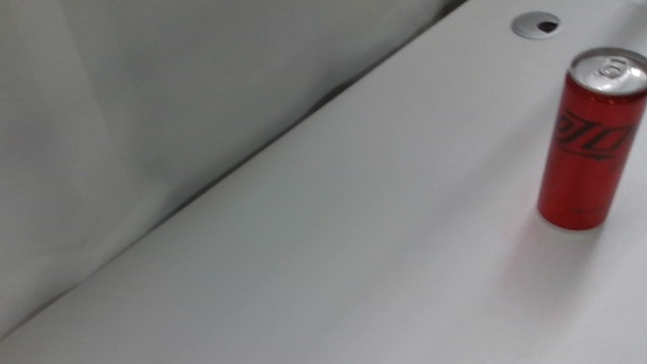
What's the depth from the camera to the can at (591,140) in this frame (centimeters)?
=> 42.4
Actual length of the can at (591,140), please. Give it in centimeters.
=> 13.3
